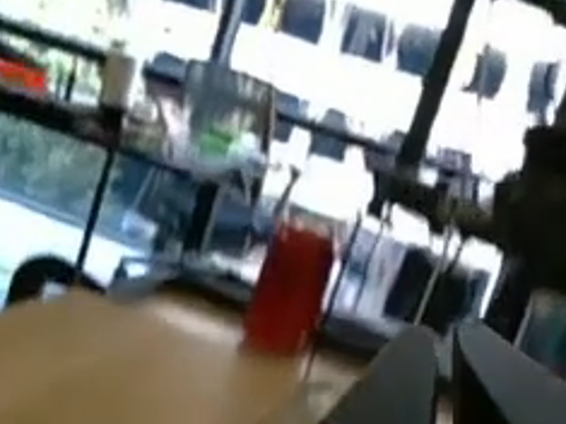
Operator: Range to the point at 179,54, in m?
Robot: 3.57 metres.
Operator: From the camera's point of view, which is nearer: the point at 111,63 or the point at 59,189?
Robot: The point at 111,63.
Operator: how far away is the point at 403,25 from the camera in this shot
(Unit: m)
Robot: 3.33 metres.
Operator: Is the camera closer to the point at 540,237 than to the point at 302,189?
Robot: Yes.
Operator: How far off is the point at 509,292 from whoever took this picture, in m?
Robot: 0.71 metres.
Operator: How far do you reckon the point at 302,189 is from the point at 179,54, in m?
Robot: 0.82 metres.
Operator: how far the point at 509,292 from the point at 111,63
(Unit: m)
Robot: 2.09 metres.
